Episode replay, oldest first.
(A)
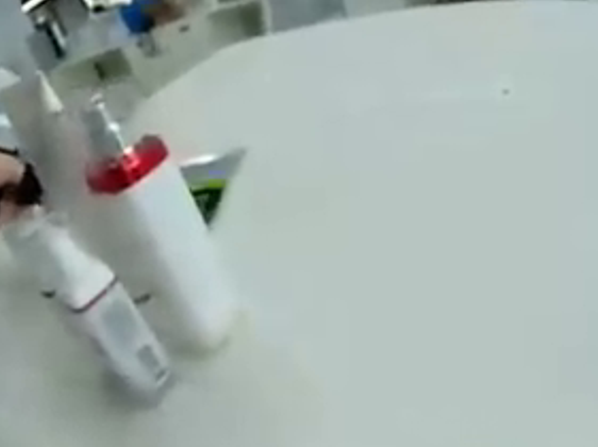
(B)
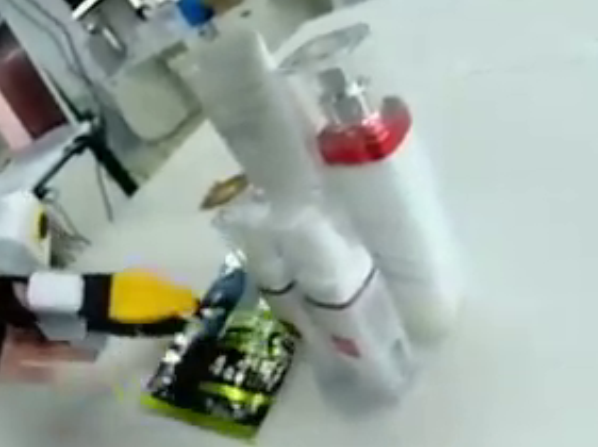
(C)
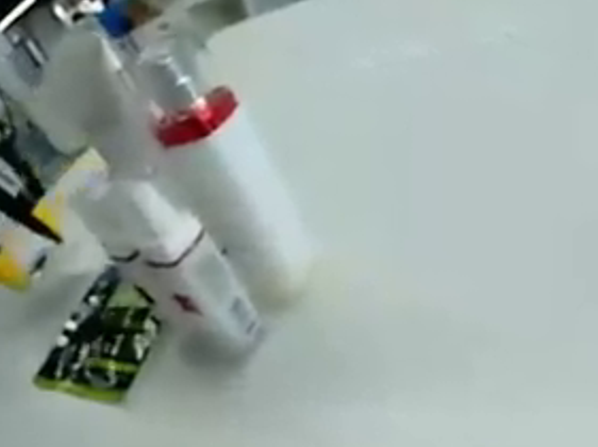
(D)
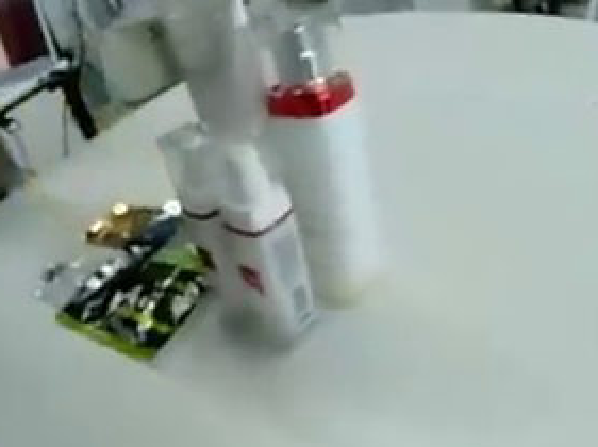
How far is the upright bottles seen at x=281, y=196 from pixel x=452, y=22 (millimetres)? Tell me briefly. The distance is about 869mm.
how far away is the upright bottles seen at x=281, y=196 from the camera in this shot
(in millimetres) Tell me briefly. About 207mm.
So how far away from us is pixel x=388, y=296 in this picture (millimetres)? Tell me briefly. It's roughly 266mm from the lens.
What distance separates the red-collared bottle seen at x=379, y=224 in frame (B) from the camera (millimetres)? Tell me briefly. Somewhere near 202mm.
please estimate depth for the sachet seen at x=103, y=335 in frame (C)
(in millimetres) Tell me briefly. Close to 304mm.
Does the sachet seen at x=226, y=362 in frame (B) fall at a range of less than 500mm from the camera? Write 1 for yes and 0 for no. 1
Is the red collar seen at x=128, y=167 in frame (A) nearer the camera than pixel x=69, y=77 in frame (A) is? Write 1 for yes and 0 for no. 1
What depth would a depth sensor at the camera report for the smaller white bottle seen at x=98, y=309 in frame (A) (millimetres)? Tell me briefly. 196mm from the camera.
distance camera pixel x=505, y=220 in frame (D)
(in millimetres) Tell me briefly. It's 306mm away.
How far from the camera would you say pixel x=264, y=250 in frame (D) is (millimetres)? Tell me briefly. Maybe 207mm.
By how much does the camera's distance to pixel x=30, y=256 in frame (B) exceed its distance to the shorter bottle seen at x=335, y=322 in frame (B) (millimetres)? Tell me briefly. The gap is 74mm.
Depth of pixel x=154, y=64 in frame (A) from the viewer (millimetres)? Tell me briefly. Close to 2806mm.
